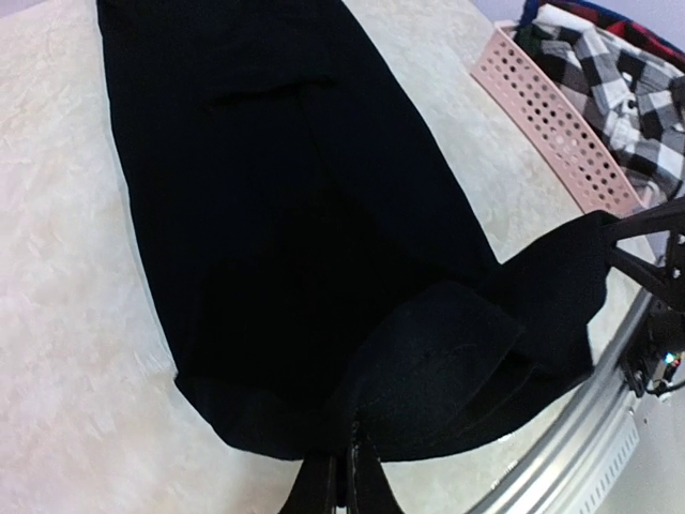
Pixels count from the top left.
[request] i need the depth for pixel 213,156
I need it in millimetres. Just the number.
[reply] 269
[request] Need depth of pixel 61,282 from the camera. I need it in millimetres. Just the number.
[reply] 206
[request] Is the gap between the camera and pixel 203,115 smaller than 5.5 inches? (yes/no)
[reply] no
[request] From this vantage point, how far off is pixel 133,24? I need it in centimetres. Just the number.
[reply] 28.9
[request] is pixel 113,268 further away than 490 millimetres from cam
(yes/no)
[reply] no
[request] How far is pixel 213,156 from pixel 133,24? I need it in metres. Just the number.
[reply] 0.204
